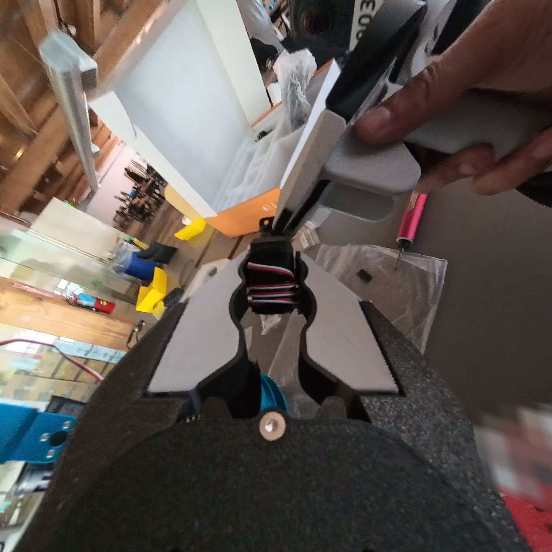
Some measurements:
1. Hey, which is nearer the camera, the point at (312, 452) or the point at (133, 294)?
The point at (312, 452)
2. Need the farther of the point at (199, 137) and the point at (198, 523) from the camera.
The point at (199, 137)
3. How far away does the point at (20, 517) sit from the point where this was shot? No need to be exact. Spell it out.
Three hundred thirty-one centimetres
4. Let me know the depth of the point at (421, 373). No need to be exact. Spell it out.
Seven centimetres
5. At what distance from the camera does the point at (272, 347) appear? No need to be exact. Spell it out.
Thirty-five centimetres
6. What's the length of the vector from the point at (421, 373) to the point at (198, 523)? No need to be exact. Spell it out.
Six centimetres
